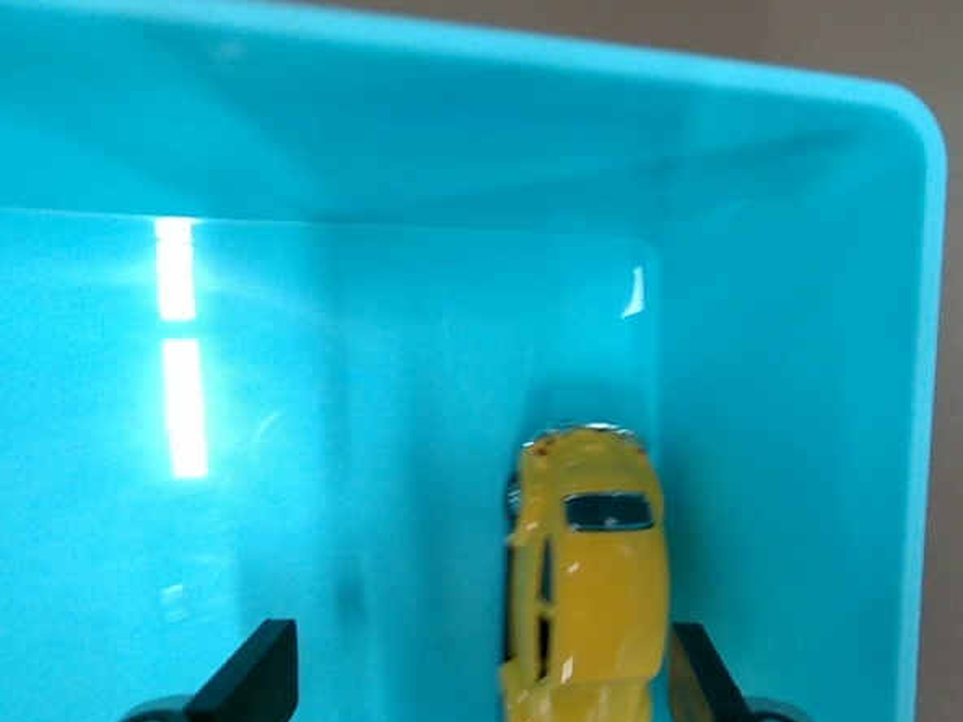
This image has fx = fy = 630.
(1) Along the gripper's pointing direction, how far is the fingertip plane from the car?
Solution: The approach depth from the fingertips to the car is about 0.8 cm.
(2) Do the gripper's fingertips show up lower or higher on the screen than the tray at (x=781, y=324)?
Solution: The gripper's fingertips are lower in the shot.
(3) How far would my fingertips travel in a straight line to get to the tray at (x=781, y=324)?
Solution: The separation between the fingertips and the tray measures 10.7 cm.
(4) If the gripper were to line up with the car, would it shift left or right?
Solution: To center on the car, the arm must translate right.
